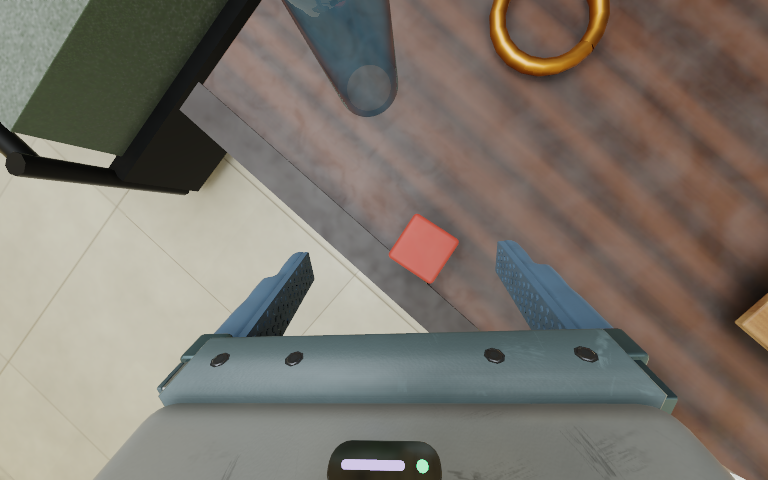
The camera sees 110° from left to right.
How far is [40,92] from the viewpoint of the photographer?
564mm

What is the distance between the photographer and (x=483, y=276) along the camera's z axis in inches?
11.73

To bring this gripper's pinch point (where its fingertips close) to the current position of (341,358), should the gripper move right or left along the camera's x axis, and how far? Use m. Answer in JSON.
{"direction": "left", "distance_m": 0.021}

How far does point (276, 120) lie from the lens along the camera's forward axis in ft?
1.02

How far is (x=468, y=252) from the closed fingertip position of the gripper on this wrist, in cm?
15.9

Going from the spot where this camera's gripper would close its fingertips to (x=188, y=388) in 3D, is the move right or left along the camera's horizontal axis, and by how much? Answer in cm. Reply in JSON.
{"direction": "left", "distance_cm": 5.7}

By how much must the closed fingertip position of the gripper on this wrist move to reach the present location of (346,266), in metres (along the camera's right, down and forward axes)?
(-0.165, 0.096, 0.945)

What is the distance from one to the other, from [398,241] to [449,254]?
0.160 ft

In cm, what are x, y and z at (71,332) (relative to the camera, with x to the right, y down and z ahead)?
(-148.2, 43.9, 127.6)

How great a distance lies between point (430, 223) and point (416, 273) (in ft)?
0.16

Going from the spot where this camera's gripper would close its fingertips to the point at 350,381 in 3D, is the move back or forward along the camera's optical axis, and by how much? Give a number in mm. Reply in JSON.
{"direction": "back", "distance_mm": 101}

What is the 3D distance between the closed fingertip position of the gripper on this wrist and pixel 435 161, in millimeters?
171

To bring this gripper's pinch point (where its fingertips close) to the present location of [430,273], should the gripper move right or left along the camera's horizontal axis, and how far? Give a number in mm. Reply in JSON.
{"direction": "right", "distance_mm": 33}

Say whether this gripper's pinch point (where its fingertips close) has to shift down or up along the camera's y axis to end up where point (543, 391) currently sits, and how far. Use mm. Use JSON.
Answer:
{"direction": "down", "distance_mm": 19}

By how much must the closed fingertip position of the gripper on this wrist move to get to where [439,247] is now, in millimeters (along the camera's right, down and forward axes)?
(41, -6, 87)

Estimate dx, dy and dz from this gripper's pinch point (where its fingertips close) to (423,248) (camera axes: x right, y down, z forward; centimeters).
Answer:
(2.7, -0.5, 8.8)

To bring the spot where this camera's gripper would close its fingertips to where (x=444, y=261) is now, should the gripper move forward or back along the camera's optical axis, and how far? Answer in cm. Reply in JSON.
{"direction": "forward", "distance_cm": 8.7}

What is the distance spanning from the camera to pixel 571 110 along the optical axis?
10.90 inches

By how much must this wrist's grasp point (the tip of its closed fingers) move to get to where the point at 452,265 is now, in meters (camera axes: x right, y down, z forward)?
(0.066, 0.016, 0.138)

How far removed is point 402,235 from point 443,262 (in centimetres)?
4.6
